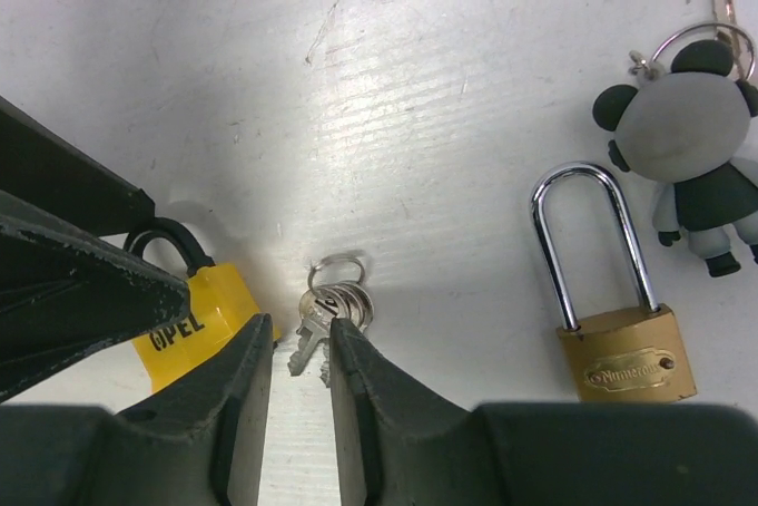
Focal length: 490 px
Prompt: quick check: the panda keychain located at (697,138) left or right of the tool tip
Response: right

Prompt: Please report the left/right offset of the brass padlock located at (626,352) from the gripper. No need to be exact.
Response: 9 centimeters right

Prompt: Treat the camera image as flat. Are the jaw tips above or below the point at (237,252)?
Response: below

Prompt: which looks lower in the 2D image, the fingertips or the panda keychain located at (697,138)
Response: the fingertips

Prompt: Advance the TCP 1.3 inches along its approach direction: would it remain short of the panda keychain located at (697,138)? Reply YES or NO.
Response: NO

